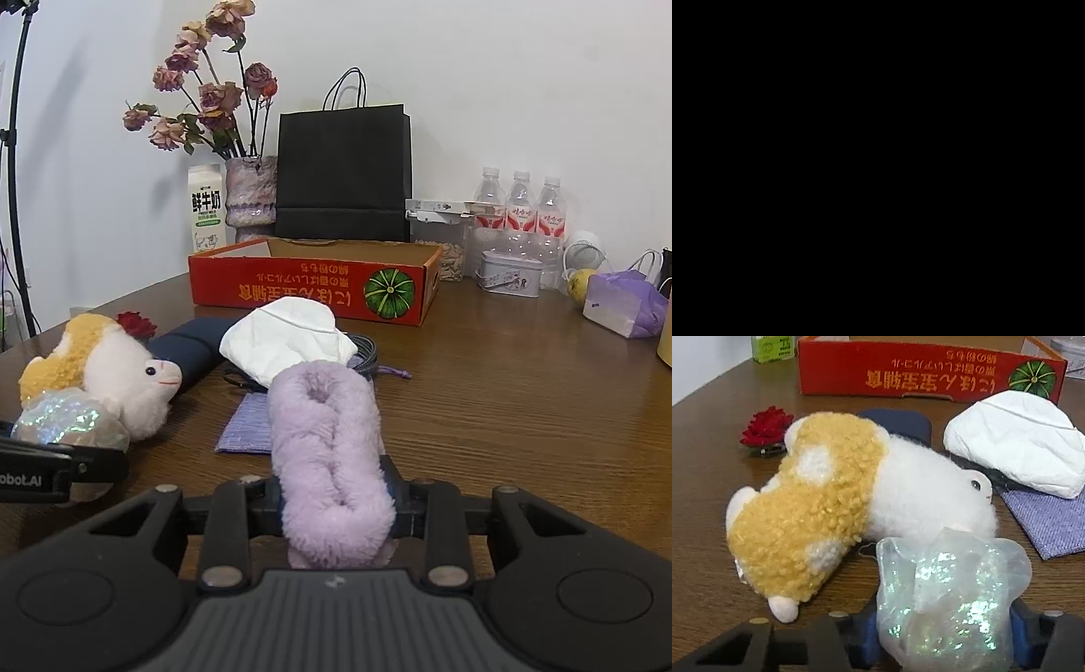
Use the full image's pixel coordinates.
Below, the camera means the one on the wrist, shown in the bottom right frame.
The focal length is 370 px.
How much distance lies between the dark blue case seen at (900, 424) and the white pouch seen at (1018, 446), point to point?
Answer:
9.5 cm
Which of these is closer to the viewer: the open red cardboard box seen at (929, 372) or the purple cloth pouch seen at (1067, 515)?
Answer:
The purple cloth pouch
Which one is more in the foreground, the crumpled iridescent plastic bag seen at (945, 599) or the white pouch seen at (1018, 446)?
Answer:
The crumpled iridescent plastic bag
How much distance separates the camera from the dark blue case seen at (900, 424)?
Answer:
29.1 cm
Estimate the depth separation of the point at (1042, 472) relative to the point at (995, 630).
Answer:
13.6 cm
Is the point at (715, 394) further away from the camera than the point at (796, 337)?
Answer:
No
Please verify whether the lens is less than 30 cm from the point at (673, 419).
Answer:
No
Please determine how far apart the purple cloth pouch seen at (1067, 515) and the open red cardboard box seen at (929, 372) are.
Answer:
25.1 cm
